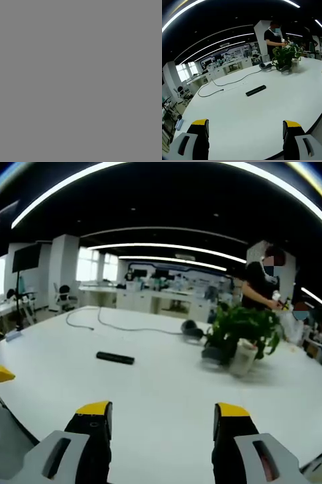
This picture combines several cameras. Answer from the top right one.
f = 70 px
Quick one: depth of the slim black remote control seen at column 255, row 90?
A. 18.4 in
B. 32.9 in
A. 18.4 in
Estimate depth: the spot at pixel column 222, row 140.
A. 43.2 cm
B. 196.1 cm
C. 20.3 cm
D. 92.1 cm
C. 20.3 cm
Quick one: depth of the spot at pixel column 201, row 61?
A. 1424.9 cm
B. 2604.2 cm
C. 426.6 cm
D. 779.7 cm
C. 426.6 cm
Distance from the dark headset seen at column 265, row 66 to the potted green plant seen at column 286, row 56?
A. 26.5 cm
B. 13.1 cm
A. 26.5 cm
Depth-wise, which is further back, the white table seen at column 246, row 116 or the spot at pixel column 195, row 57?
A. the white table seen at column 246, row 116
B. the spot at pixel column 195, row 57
B. the spot at pixel column 195, row 57
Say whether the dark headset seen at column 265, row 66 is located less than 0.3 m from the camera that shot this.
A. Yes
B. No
B. No
